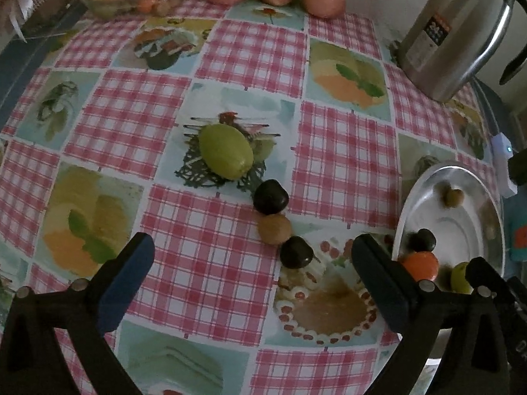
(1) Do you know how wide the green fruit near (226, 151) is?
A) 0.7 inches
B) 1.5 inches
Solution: B)
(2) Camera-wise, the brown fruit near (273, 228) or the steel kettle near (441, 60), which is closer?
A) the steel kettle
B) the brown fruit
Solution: B)
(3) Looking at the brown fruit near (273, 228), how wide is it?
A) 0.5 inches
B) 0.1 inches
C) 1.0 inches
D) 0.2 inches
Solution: C)
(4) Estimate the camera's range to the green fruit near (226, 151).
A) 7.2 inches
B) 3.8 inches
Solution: A)
